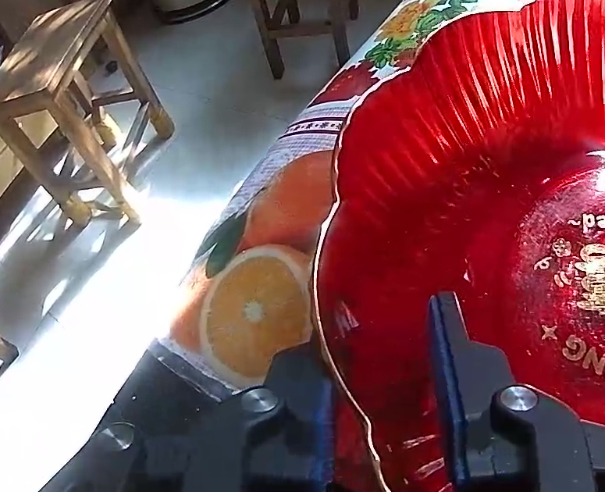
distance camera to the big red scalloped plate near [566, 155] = 0.158 m
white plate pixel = Not in view
